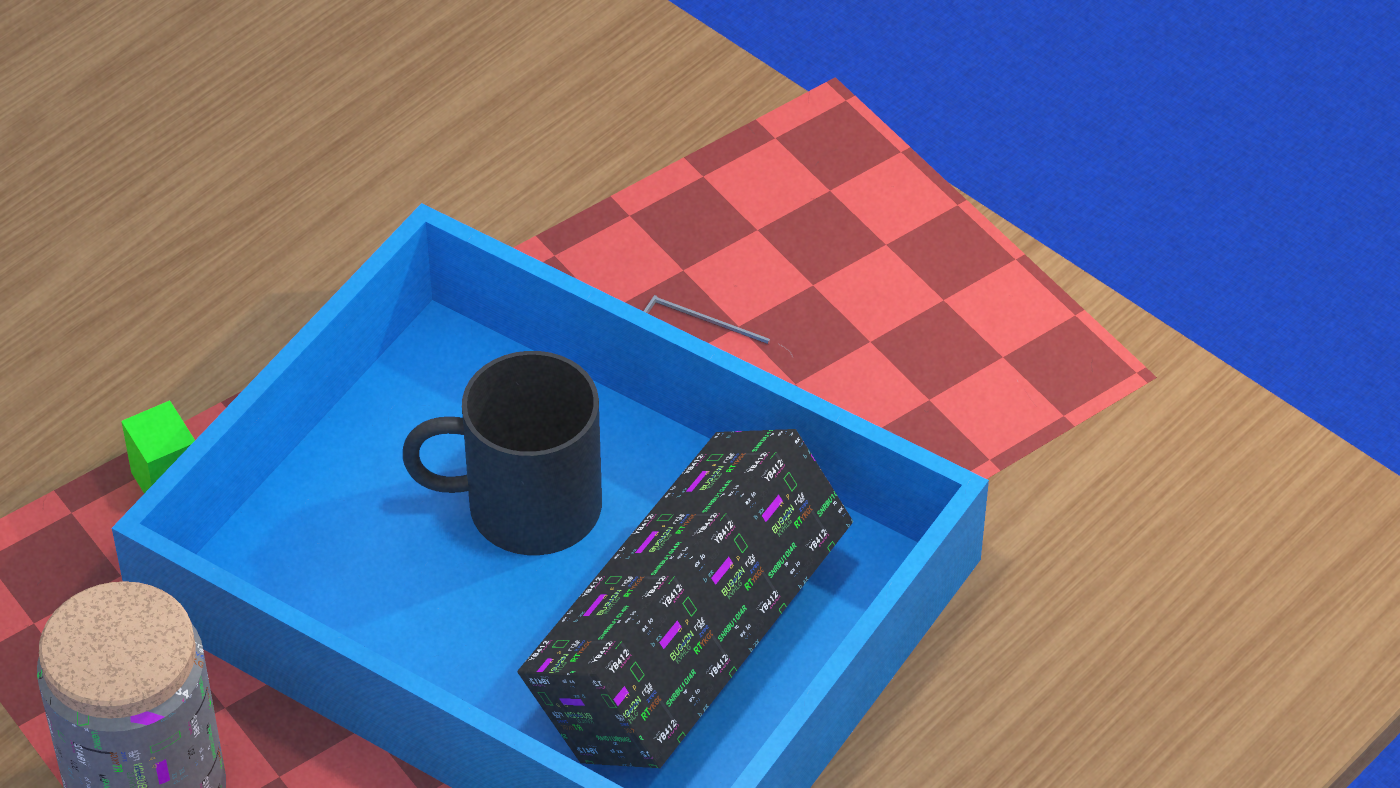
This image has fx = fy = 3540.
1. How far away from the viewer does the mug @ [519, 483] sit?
2.03 meters.
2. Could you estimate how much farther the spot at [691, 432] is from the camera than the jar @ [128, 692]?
0.30 meters.
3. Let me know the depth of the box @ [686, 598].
1.96 meters.
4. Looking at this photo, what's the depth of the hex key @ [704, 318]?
2.20 meters.
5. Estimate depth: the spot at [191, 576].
1.99 meters.
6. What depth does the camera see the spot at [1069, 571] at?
2.08 meters.
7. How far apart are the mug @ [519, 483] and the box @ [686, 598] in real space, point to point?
0.14 meters.
